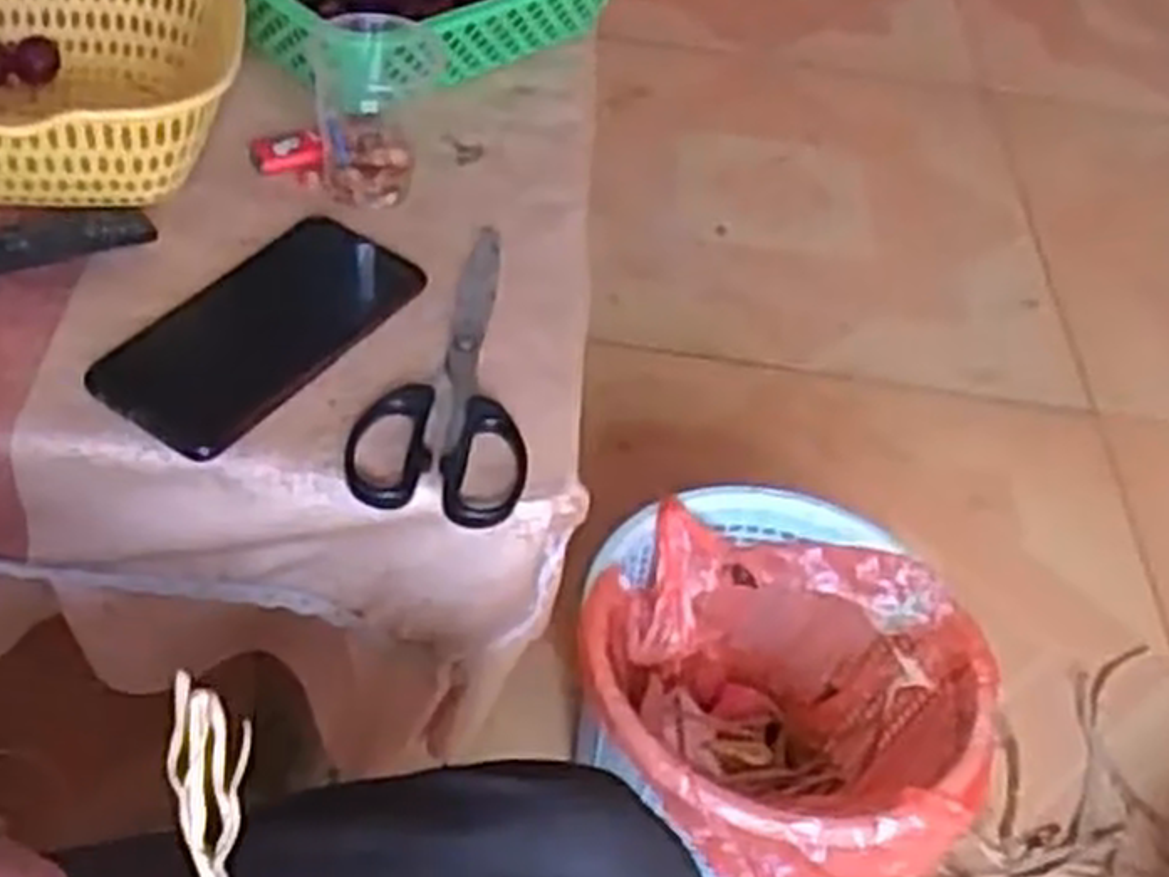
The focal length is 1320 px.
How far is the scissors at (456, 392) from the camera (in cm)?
62.2
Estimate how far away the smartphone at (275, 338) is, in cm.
61.6
